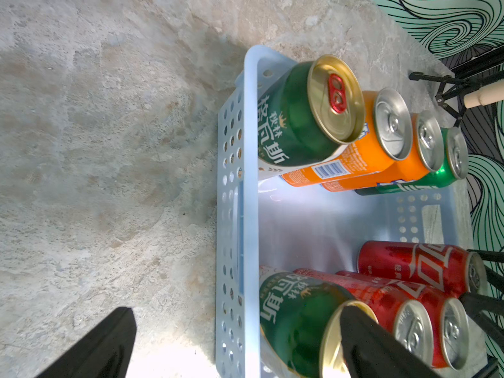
Tell me which way, left or right, the TCP should go for the red can located at column 444, row 266.
=> Right
to reach the orange can located at column 382, row 145 do the jaws go right?
=> Yes
What vertical offset, in the gripper frame, lies between the orange can located at column 382, row 145 and the gripper's approach axis? Answer in cm.
=> Up by 5 cm
